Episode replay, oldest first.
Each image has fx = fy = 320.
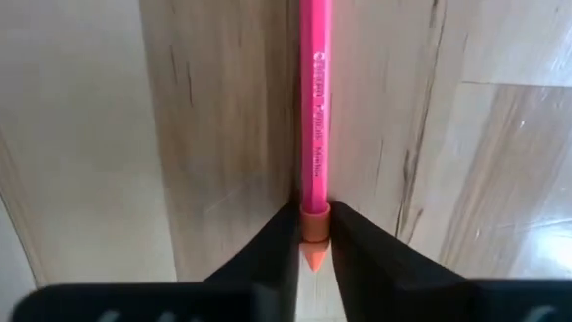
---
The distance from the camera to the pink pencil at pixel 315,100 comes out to 8.6 cm.
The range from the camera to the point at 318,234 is 10.2 cm.
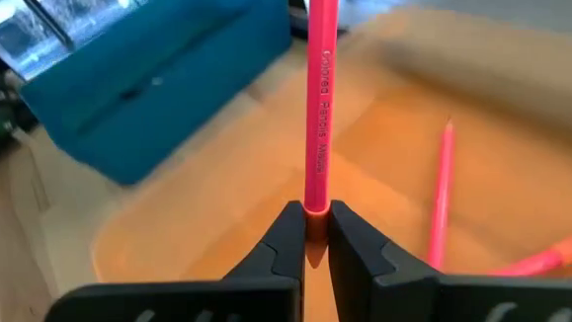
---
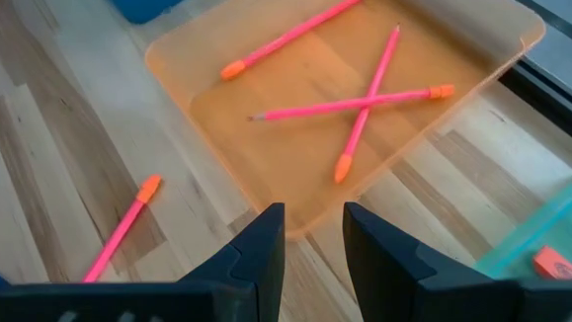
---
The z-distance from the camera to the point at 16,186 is 27.7 cm.
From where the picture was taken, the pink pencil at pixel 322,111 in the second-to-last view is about 8.3 cm away.
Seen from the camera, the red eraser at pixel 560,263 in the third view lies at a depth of 21.8 cm.
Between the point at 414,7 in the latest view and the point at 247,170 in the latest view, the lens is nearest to the point at 247,170 in the latest view.
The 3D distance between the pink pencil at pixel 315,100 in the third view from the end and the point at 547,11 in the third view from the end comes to 6.6 cm.
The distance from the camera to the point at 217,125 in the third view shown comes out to 29.2 cm.
